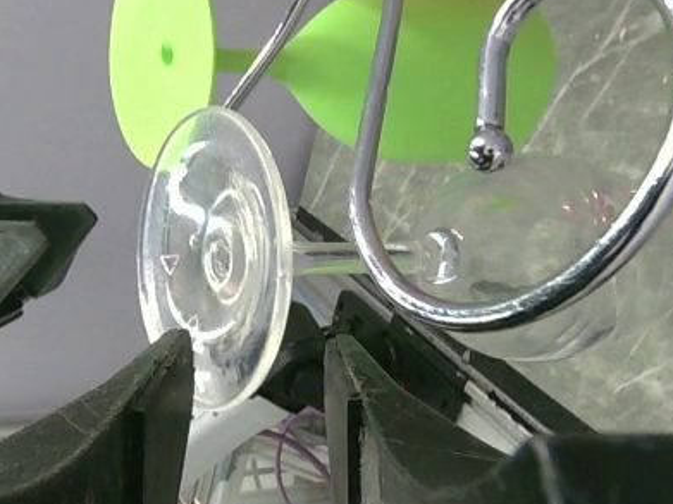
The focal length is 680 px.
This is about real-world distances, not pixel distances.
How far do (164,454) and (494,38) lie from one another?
0.09m

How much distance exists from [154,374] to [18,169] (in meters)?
0.66

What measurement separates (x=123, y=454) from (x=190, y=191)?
0.09m

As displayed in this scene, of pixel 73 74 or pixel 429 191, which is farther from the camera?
pixel 73 74

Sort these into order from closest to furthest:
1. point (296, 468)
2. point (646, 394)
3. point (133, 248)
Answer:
point (646, 394), point (133, 248), point (296, 468)

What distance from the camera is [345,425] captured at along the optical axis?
0.11 meters

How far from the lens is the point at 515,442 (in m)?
0.52

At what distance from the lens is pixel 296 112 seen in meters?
0.81

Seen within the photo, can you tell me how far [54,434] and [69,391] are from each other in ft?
2.67

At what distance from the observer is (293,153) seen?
83.4 cm

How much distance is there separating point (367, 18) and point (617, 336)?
10.99 inches

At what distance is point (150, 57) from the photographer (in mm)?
234

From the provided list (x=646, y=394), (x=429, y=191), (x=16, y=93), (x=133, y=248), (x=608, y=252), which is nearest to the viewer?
(x=608, y=252)

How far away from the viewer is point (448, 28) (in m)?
0.26

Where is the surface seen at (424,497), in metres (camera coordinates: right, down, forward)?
(0.007, 0.020, 0.055)

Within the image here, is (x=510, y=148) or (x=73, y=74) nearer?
(x=510, y=148)

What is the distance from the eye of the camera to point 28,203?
1.203ft

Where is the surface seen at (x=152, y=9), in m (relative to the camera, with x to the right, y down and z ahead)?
(-0.062, -0.081, 0.223)

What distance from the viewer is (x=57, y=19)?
65.5 cm

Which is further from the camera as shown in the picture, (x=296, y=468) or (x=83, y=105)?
(x=296, y=468)

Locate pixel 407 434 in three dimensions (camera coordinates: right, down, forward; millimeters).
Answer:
(9, 24, 88)

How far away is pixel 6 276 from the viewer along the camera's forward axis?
13.03 inches

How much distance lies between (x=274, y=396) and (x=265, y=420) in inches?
1.32
